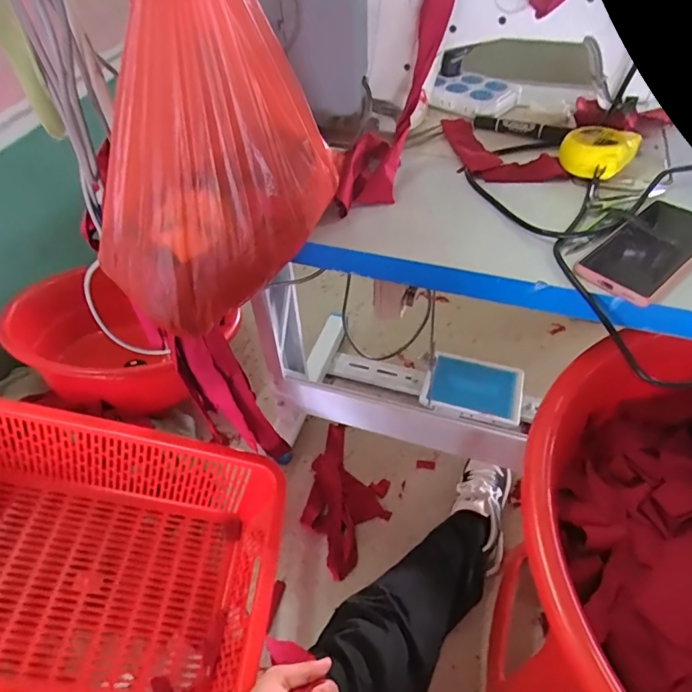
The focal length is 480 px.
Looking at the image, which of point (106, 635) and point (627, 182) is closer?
point (627, 182)

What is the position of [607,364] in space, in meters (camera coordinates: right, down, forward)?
(0.295, 0.021, 0.545)

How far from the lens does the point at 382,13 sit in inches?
23.06

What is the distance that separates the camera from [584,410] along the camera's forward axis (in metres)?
0.541

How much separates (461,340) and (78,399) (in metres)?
1.002

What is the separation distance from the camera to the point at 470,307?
1452mm

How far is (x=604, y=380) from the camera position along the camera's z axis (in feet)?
1.796

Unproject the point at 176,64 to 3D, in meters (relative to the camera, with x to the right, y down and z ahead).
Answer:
(-0.147, -0.243, 0.419)

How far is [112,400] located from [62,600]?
403 millimetres

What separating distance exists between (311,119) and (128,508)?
2.867 ft

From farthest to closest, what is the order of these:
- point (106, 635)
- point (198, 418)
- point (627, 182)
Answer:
1. point (198, 418)
2. point (106, 635)
3. point (627, 182)

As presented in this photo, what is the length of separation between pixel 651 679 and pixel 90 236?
84.0 cm

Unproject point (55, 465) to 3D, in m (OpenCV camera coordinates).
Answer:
(-0.585, 0.240, 0.974)

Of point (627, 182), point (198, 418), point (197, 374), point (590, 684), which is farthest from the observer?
point (198, 418)

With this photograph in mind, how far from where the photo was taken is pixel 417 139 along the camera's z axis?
0.674m

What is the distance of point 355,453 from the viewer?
1184 millimetres

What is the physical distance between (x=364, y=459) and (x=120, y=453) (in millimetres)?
540

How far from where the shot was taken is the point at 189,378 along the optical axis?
797 mm

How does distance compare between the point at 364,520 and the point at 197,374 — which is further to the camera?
the point at 364,520

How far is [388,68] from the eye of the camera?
0.628m

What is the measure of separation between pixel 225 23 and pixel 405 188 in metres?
0.281

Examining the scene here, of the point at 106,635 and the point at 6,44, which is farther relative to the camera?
the point at 106,635

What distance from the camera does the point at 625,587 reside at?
454mm
